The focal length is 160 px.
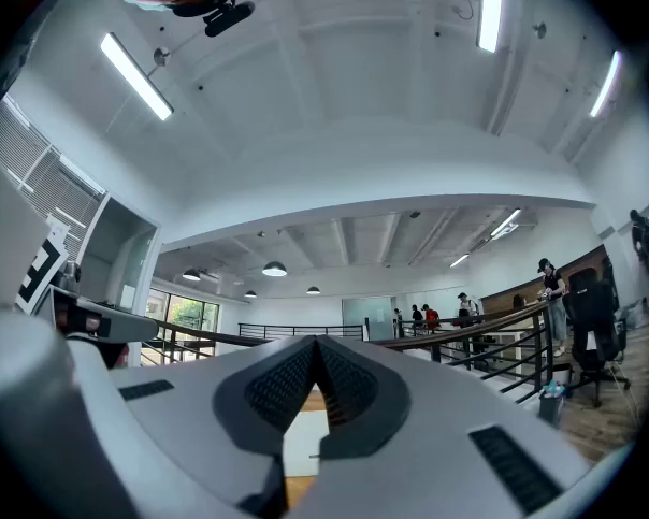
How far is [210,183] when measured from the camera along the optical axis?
2222mm

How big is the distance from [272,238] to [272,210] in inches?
127.37

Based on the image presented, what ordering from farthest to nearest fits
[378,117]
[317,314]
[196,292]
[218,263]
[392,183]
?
[317,314]
[218,263]
[196,292]
[378,117]
[392,183]

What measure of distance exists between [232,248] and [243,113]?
4.30m

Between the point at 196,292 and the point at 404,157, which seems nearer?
the point at 404,157

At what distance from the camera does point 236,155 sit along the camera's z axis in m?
2.32

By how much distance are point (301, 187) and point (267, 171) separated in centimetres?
71.5

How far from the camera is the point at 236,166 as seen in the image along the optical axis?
2202 millimetres

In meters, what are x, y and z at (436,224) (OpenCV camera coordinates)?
(3.386, -1.050, 4.281)

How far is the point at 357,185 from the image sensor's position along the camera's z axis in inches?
61.18

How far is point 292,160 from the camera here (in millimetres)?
1930

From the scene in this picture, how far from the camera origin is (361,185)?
1.54 m

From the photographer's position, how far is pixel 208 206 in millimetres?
1978

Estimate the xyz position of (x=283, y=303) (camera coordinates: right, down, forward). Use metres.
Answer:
(-1.979, 2.130, 7.462)

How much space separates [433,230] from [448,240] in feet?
4.00

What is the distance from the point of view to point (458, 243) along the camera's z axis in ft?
17.17

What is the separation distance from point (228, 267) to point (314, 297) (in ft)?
13.33

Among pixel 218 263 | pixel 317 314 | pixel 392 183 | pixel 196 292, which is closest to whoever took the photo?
pixel 392 183

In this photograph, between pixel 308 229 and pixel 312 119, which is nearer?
pixel 312 119

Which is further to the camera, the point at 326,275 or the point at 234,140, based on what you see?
the point at 326,275

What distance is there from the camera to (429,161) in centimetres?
152.9

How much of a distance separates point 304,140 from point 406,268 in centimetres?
694.7

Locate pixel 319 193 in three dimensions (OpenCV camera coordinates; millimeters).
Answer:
(-47, -682, 1602)
